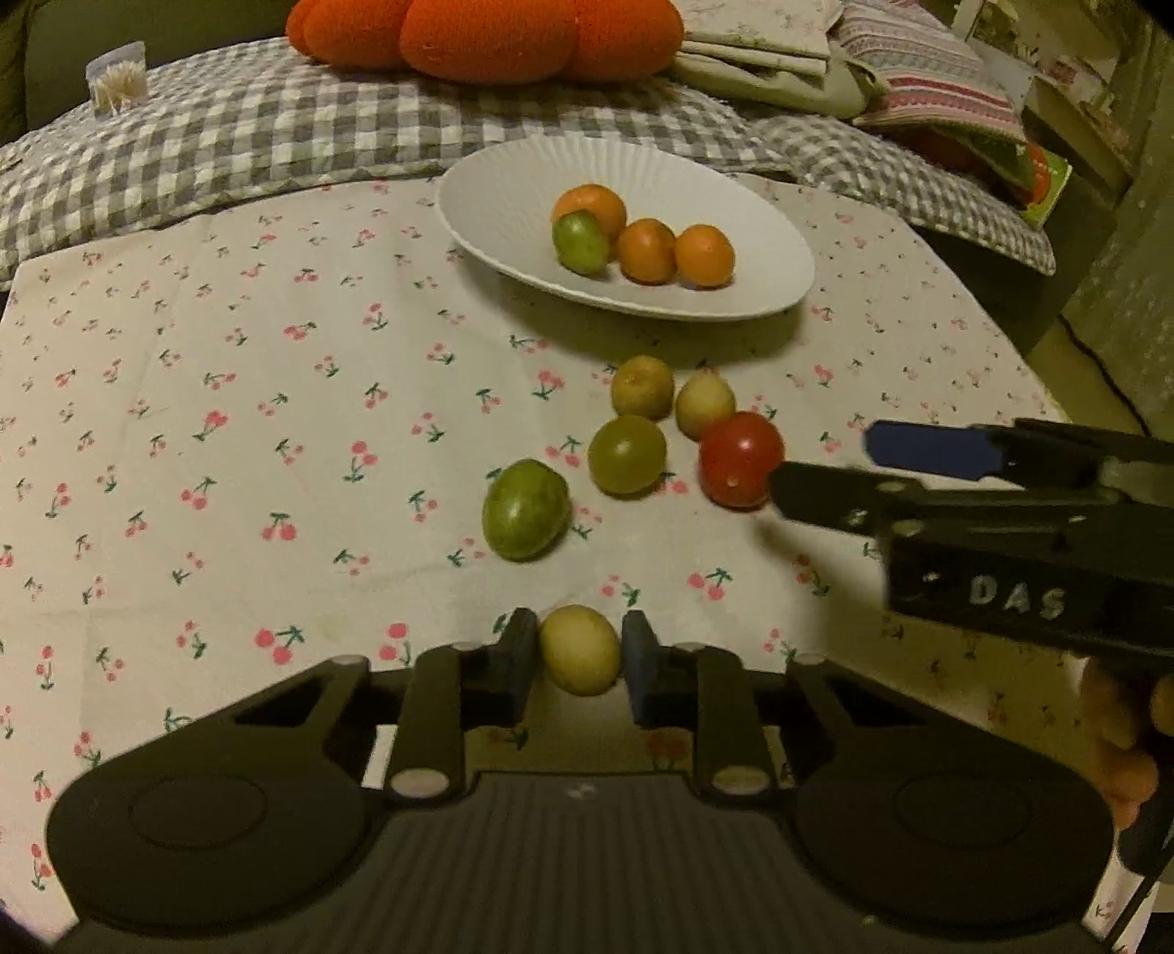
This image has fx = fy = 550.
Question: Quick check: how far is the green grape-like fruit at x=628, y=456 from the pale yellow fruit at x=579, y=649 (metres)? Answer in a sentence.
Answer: distance from the green grape-like fruit at x=628, y=456 to the pale yellow fruit at x=579, y=649 is roughly 0.081 metres

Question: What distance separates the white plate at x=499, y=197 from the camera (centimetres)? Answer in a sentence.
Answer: In this image, the depth of the white plate at x=499, y=197 is roughly 28.2 centimetres.

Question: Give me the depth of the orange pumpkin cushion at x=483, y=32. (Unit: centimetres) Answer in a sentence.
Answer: The orange pumpkin cushion at x=483, y=32 appears at a camera distance of 27.3 centimetres.

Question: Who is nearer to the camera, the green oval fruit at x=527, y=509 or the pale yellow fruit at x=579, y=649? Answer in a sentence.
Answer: Looking at the green oval fruit at x=527, y=509 and the pale yellow fruit at x=579, y=649, what sits nearer the lens is the pale yellow fruit.

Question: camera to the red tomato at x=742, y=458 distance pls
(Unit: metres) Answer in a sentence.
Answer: The z-distance from the camera to the red tomato at x=742, y=458 is 0.197 metres.

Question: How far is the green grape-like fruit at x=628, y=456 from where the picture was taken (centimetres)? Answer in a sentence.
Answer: Looking through the camera, the green grape-like fruit at x=628, y=456 is about 19.8 centimetres away.

